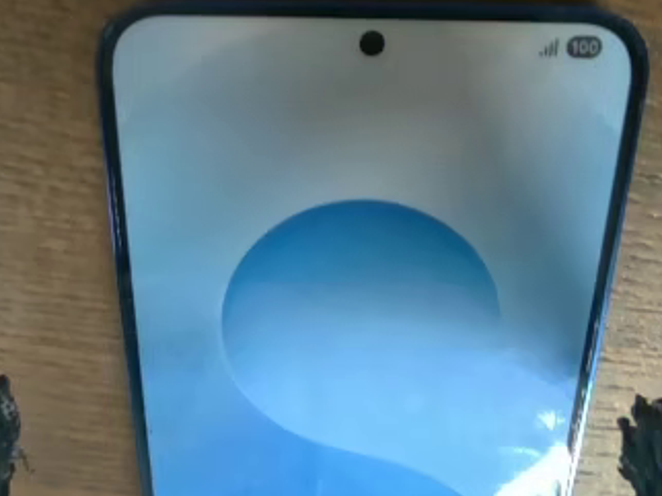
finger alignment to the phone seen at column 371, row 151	1 cm to the right, then 3 cm up.
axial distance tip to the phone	2 cm.
